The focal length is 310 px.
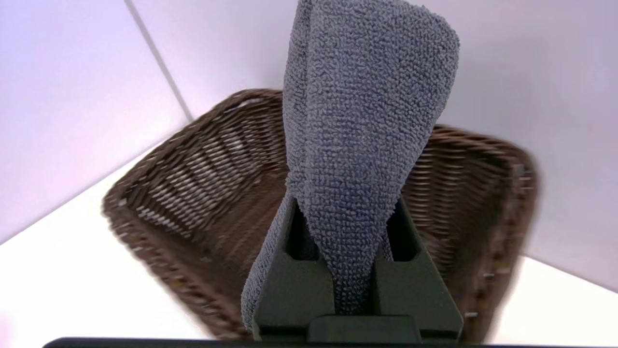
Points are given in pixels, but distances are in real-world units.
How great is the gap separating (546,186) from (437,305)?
0.209m

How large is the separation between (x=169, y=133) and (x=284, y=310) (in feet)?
1.802

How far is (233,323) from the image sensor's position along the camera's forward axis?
6.53 inches

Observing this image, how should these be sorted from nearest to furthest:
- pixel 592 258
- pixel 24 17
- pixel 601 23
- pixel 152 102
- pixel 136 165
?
pixel 601 23, pixel 592 258, pixel 136 165, pixel 24 17, pixel 152 102

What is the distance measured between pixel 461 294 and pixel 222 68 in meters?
0.364

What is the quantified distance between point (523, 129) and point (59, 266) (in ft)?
1.585

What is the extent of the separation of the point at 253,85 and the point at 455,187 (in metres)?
0.258

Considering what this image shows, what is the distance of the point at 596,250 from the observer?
0.223 meters

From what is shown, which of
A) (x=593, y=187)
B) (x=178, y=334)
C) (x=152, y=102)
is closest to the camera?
(x=593, y=187)

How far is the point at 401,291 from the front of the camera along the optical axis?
0.067 meters

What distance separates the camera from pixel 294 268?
0.236 feet

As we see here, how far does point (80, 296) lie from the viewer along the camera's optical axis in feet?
1.062

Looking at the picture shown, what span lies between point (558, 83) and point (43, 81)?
536 mm

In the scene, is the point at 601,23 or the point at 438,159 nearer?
the point at 601,23

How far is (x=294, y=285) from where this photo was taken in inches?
2.66

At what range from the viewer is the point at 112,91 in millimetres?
458

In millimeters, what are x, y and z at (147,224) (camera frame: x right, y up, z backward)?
(-139, -41, -264)

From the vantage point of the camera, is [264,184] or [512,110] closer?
[512,110]

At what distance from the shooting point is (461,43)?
20.0cm

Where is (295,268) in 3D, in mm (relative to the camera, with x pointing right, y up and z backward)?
(-4, -21, -72)

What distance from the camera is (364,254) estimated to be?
72 millimetres

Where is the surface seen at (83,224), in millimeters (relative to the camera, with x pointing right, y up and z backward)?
(-302, -65, -412)
